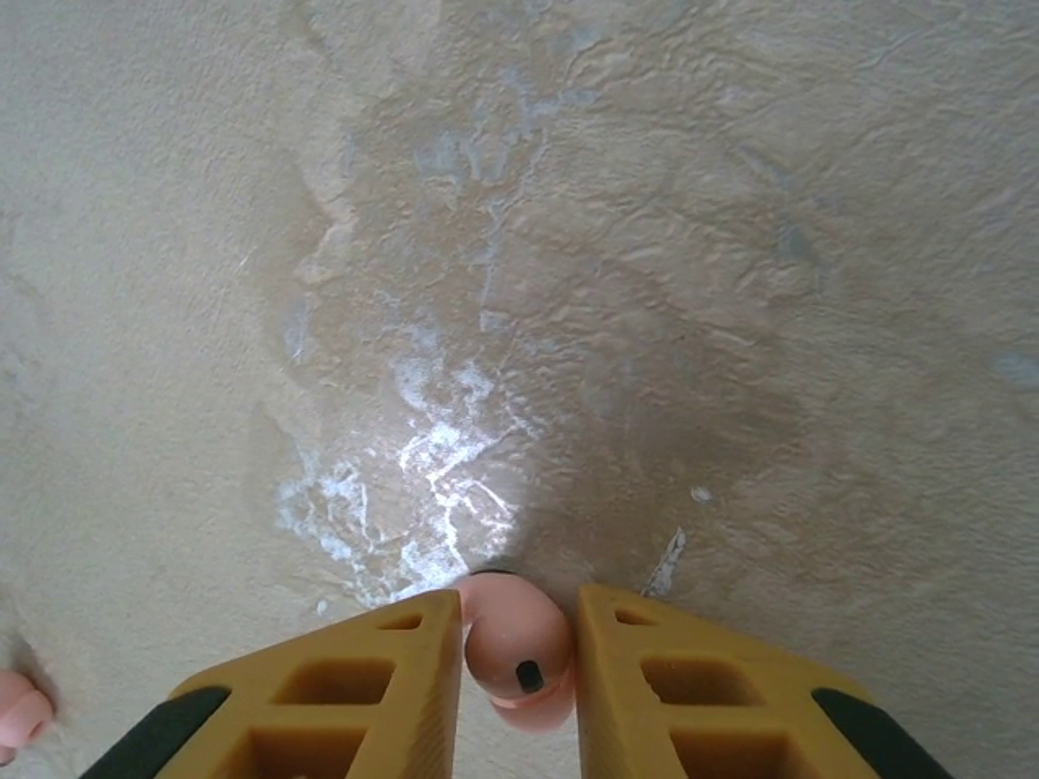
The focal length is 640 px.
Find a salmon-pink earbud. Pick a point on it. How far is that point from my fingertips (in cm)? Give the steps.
Where the fingertips would meet: at (520, 616), depth ≈ 9.4 cm
Salmon-pink earbud: at (521, 640), depth ≈ 8.5 cm
Ahead = object depth − fingertip depth = 8.5 − 9.4 = -0.9 cm
Right of the fingertips ≈ 0.0 cm
Down from the fingertips ≈ 0.0 cm
Straight-line distance = √(ahead² + right² + down²) = √((-0.9)² + 0.0² + 0.0²) = 0.9 cm
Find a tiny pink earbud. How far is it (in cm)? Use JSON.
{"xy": [34, 713], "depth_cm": 16.4}
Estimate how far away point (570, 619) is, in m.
0.096
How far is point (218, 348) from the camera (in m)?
0.118
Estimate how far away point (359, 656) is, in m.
0.072
